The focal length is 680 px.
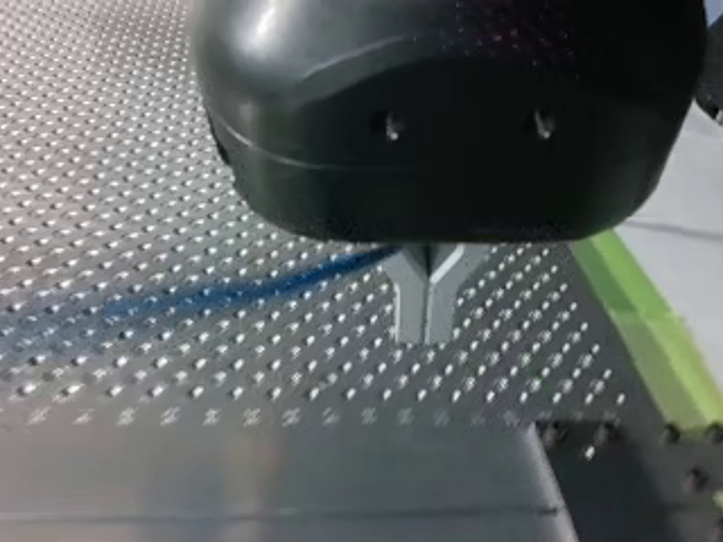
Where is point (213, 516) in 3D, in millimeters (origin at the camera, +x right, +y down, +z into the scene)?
(-65, 108, 300)

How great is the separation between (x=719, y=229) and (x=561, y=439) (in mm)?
326

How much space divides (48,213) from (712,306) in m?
0.459

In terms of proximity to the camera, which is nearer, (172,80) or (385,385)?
(385,385)

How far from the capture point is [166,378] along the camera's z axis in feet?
1.174

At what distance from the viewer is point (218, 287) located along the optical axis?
1.377 ft

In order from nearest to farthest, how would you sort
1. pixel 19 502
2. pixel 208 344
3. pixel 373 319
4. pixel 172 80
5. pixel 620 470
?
pixel 19 502
pixel 620 470
pixel 208 344
pixel 373 319
pixel 172 80

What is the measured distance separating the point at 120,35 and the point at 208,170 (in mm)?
269

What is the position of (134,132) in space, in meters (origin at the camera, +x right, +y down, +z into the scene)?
(-0.180, -0.110, 0.553)

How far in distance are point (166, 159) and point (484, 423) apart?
0.316 meters

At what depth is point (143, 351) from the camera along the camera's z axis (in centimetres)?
37.1

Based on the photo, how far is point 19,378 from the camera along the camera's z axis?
1.128 feet

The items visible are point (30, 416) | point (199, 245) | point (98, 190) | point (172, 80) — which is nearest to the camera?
point (30, 416)

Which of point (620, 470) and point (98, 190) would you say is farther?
point (98, 190)

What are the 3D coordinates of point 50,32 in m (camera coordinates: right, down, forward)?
(-0.300, -0.230, 0.679)

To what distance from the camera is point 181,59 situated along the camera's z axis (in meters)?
0.675

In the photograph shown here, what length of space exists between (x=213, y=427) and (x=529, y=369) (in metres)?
0.186

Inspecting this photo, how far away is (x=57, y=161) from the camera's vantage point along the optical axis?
50.3 centimetres

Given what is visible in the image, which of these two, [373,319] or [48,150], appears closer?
[373,319]

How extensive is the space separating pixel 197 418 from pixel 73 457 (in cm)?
5.8

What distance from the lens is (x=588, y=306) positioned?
0.463m

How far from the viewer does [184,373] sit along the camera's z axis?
1.187 ft

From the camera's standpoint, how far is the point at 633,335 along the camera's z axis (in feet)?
1.460
